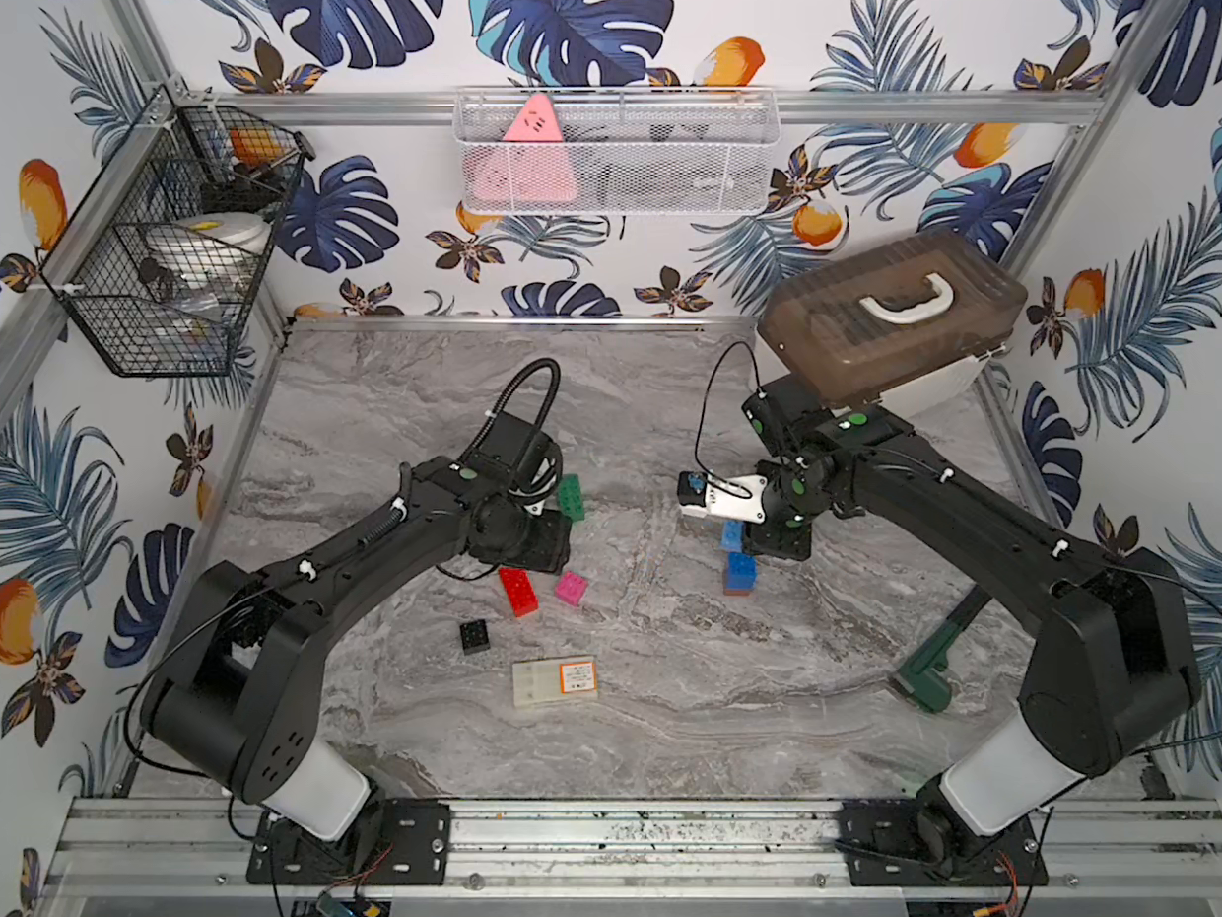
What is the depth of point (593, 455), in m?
1.077
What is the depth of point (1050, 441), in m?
1.085
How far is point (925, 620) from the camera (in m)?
0.919
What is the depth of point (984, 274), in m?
1.001
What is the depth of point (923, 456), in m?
0.588
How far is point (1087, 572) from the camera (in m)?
0.476
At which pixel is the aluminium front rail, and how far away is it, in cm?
(716, 852), 76.7 cm
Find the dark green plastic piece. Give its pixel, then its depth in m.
(922, 675), 0.857 m
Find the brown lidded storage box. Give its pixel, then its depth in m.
(853, 326), 0.944 m
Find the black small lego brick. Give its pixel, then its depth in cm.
(475, 635), 88.5 cm
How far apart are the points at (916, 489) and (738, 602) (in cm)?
41.4
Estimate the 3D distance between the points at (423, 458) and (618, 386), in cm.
32.1
